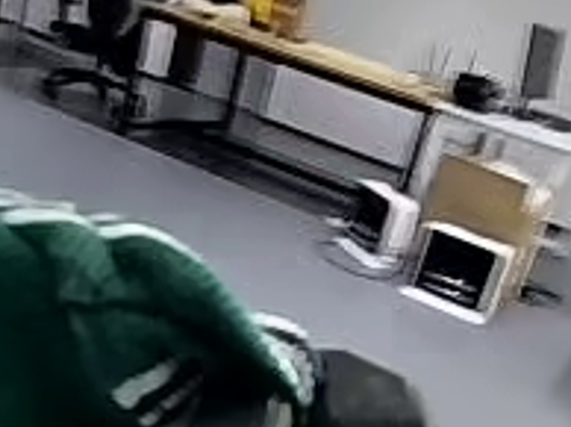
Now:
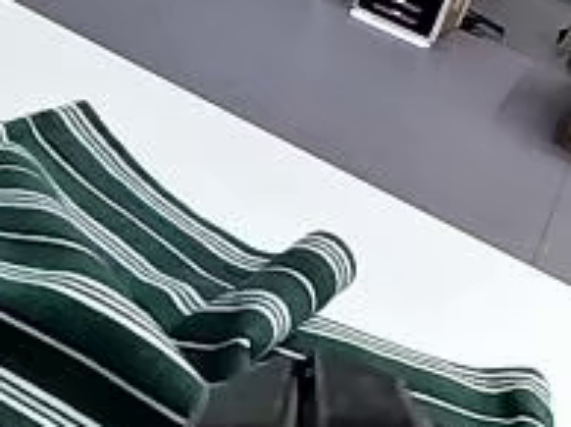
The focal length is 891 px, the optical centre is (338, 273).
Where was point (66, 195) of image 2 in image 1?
out of view
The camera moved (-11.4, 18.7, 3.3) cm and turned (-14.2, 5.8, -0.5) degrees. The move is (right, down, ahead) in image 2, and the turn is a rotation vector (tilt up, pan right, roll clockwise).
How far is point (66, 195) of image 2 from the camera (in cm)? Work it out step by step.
Same point in image 1: out of view, so can't triangulate
Depth by eye ≈ 33.0 cm
